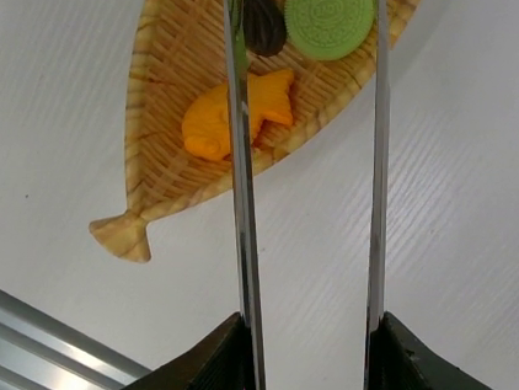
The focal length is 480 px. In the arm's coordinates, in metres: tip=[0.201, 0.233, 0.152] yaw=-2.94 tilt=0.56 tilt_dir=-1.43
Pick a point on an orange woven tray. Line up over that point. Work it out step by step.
Orange woven tray: pixel (178, 62)
Where the gripper would land: (303, 211)
Gap right in the picture: about -0.061 m
Gap up in the picture: about 0.080 m
Picture right, in the arm's axes = (cos(yaw), sin(yaw)) = (cos(-2.94), sin(-2.94)) = (-0.980, -0.200)
Picture up, in the arm's axes = (-sin(yaw), cos(yaw)) = (0.200, -0.980)
Move = gap right * picture right + gap up * picture up = -0.061 * (-0.980, -0.200) + 0.080 * (0.200, -0.980) = (0.076, -0.066) m
Goal = tip + move = (0.201, 0.233) + (0.076, -0.066) = (0.277, 0.167) m
Length of the move = sqrt(0.076^2 + (-0.066)^2) = 0.101 m
Already lined up (within 0.02 m)? 0.101 >= 0.02, so no
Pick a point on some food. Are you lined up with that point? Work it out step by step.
Food: pixel (328, 7)
Where the gripper would land: (303, 211)
Gap right in the picture: about 0.011 m
Gap up in the picture: about 0.105 m
Picture right, in the arm's axes = (cos(yaw), sin(yaw)) = (cos(-2.94), sin(-2.94)) = (-0.980, -0.200)
Picture up, in the arm's axes = (-sin(yaw), cos(yaw)) = (0.200, -0.980)
Move = gap right * picture right + gap up * picture up = 0.011 * (-0.980, -0.200) + 0.105 * (0.200, -0.980) = (0.010, -0.105) m
Goal = tip + move = (0.201, 0.233) + (0.010, -0.105) = (0.211, 0.128) m
Length of the move = sqrt(0.010^2 + (-0.105)^2) = 0.105 m
Lined up (within 0.02 m)? 0.105 >= 0.02, so no
